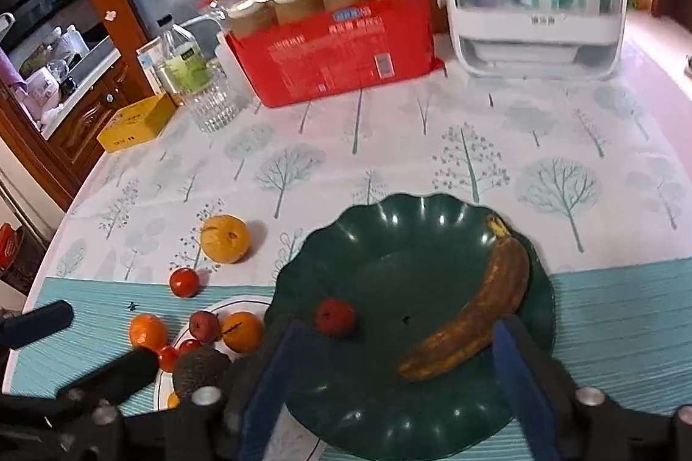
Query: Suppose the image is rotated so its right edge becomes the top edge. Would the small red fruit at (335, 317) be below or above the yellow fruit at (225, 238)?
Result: above
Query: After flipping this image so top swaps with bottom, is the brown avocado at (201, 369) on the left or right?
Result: left
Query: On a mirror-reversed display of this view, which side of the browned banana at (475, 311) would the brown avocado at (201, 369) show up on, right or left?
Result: right
